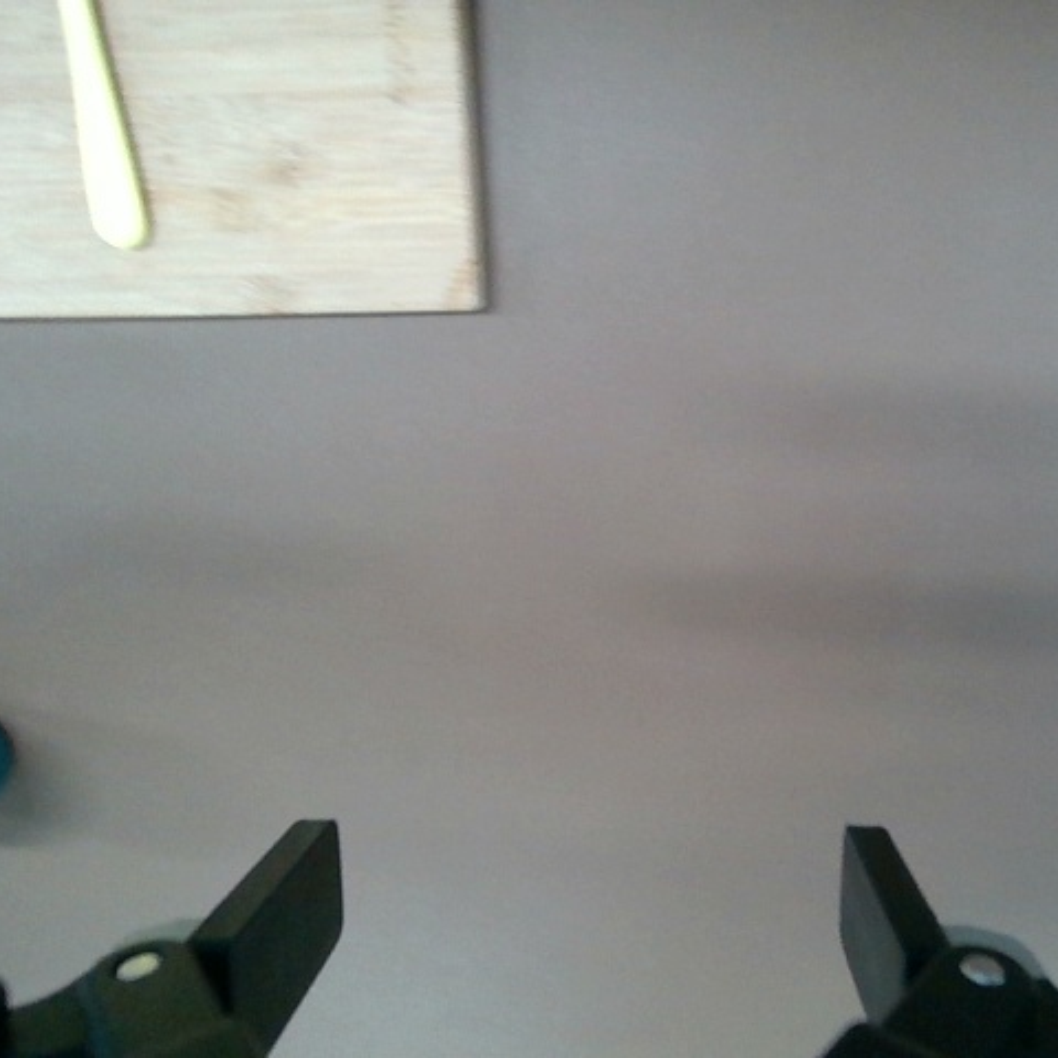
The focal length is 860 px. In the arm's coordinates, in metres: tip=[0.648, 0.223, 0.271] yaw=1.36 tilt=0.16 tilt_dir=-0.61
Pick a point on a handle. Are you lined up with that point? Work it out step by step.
Handle: pixel (106, 153)
Spot straight below the gripper: (665, 506)
Offset right in the picture: about -0.246 m
Offset up in the picture: about 0.168 m
Picture right, in the arm's axes = (cos(yaw), sin(yaw)) = (cos(1.36), sin(1.36)) = (0.209, 0.978)
Picture up, in the arm's axes = (-sin(yaw), cos(yaw)) = (-0.978, 0.209)
Move = offset right * picture right + offset up * picture up = -0.246 * (0.209, 0.978) + 0.168 * (-0.978, 0.209) = (-0.216, -0.205) m
New position = tip + move = (0.648, 0.223) + (-0.216, -0.205) = (0.432, 0.018) m
Distance to move = sqrt((-0.216)^2 + (-0.205)^2) = 0.298 m
Lined up (within 0.02 m)? 0.298 >= 0.02, so no
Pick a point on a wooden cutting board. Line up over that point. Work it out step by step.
Wooden cutting board: pixel (303, 126)
Spot straight below the gripper: (665, 506)
Offset right in the picture: about -0.158 m
Offset up in the picture: about 0.177 m
Picture right, in the arm's axes = (cos(yaw), sin(yaw)) = (cos(1.36), sin(1.36)) = (0.209, 0.978)
Picture up, in the arm's axes = (-sin(yaw), cos(yaw)) = (-0.978, 0.209)
Move = offset right * picture right + offset up * picture up = -0.158 * (0.209, 0.978) + 0.177 * (-0.978, 0.209) = (-0.206, -0.118) m
New position = tip + move = (0.648, 0.223) + (-0.206, -0.118) = (0.442, 0.105) m
Distance to move = sqrt((-0.206)^2 + (-0.118)^2) = 0.237 m
Lined up before the move (within 0.02 m)? 0.237 >= 0.02, so no
